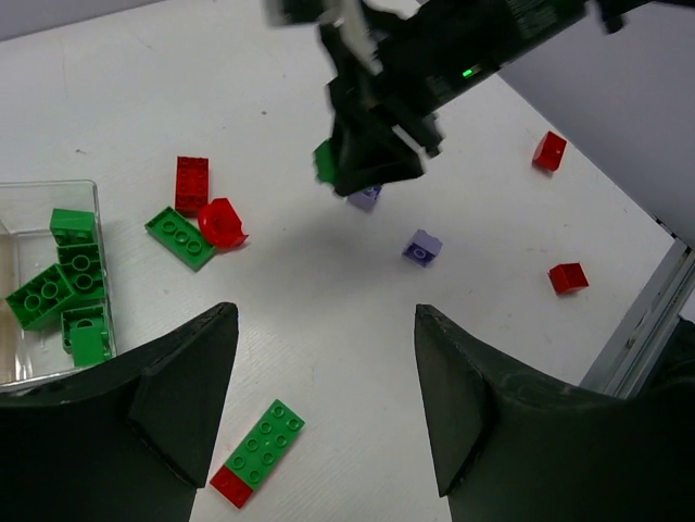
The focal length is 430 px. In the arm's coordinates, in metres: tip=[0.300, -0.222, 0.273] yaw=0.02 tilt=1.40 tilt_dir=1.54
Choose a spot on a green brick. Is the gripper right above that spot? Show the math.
Green brick: pixel (274, 434)
Going straight down, the gripper lands at: (256, 420)
Offset right in the image ≈ 0.015 m
Offset up in the image ≈ -0.010 m
Image right, in the arm's axes = (cos(yaw), sin(yaw)) = (cos(0.02), sin(0.02)) = (1.000, 0.020)
Image up, in the arm's axes = (-sin(yaw), cos(yaw)) = (-0.020, 1.000)
Move = offset right × image right + offset up × image up = 0.015 × (1.000, 0.020) + (-0.010) × (-0.020, 1.000) = (0.015, -0.010) m
Goal = tip + move = (0.300, -0.222) + (0.015, -0.010) = (0.315, -0.232) m
Distance to move = √(0.015² + (-0.010)²) = 0.018 m
Lined up (within 0.02 m)? 0.018 < 0.02, so yes
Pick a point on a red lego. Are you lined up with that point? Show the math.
Red lego: pixel (191, 169)
Going straight down, the gripper lands at: (256, 420)
Offset right in the image ≈ -0.090 m
Offset up in the image ≈ 0.242 m
Image right, in the arm's axes = (cos(yaw), sin(yaw)) = (cos(0.02), sin(0.02)) = (1.000, 0.020)
Image up, in the arm's axes = (-sin(yaw), cos(yaw)) = (-0.020, 1.000)
Move = offset right × image right + offset up × image up = -0.090 × (1.000, 0.020) + 0.242 × (-0.020, 1.000) = (-0.095, 0.240) m
Goal = tip + move = (0.300, -0.222) + (-0.095, 0.240) = (0.205, 0.018) m
Distance to move = √((-0.095)² + 0.240²) = 0.258 m
Lined up (within 0.02 m)? 0.258 ≥ 0.02, so no
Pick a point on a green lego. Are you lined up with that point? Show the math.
Green lego: pixel (39, 301)
Going straight down, the gripper lands at: (256, 420)
Offset right in the image ≈ -0.183 m
Offset up in the image ≈ 0.084 m
Image right, in the arm's axes = (cos(yaw), sin(yaw)) = (cos(0.02), sin(0.02)) = (1.000, 0.020)
Image up, in the arm's axes = (-sin(yaw), cos(yaw)) = (-0.020, 1.000)
Move = offset right × image right + offset up × image up = -0.183 × (1.000, 0.020) + 0.084 × (-0.020, 1.000) = (-0.185, 0.080) m
Goal = tip + move = (0.300, -0.222) + (-0.185, 0.080) = (0.115, -0.142) m
Distance to move = √((-0.185)² + 0.080²) = 0.202 m
Lined up (within 0.02 m)? 0.202 ≥ 0.02, so no
